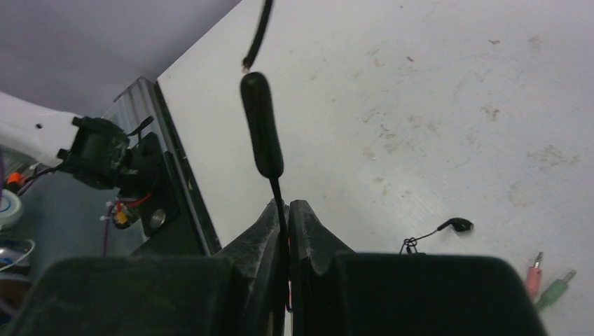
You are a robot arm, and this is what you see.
- is the point at (575, 264) further away than 10 cm from cam
(Y/N)
= Y
- Report the depth value at the point at (404, 149). (in cm) No need to be exact. Number only.
= 35
- Depth comparison between the point at (492, 218) and the point at (92, 125): which is farther?
= point at (92, 125)
- Quick one: the point at (237, 63) or the point at (445, 191), which is farther out from the camera?
= point at (237, 63)
